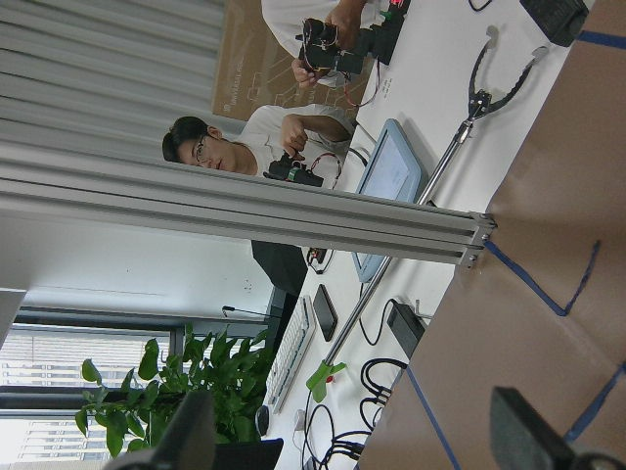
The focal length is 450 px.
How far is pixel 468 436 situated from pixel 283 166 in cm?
78.9

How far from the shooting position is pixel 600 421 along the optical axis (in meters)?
0.394

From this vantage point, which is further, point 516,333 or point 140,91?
point 140,91

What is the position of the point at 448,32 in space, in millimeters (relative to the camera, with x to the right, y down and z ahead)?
(244, -369, 830)

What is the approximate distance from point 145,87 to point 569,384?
316.0 centimetres

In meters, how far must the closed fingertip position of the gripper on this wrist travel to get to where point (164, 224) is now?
0.330

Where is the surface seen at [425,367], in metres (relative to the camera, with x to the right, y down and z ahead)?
(0.156, 0.187, 0.641)

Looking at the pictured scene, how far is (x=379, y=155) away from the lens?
0.964 m

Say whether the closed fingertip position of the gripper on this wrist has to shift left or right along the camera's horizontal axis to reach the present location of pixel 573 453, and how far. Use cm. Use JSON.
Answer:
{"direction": "right", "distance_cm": 5.2}

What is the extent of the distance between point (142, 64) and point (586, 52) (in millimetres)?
3033

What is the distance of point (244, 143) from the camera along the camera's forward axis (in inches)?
61.43

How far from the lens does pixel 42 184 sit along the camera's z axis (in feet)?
1.301

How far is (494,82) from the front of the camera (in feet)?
2.272

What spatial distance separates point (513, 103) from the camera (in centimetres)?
65.1

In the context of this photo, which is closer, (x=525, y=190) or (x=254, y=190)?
(x=254, y=190)

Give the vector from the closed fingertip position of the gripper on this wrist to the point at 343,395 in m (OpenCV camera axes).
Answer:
(0.054, 0.310, 0.885)

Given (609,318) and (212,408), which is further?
(609,318)

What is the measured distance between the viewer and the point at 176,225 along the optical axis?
1.462ft

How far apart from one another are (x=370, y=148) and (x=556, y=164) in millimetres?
640

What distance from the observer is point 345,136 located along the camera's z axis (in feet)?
4.623

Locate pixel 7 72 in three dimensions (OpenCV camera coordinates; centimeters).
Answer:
(-194.6, -102.5, 285.5)

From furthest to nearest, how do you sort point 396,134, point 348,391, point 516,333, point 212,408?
point 348,391
point 396,134
point 516,333
point 212,408

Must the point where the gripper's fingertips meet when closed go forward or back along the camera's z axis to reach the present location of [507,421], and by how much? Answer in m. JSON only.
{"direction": "back", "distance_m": 0.029}

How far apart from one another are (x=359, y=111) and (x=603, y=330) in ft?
2.909

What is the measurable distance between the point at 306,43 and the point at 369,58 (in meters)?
0.157

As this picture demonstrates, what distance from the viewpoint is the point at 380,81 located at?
1080mm

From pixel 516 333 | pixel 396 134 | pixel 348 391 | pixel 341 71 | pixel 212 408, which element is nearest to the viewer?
pixel 212 408
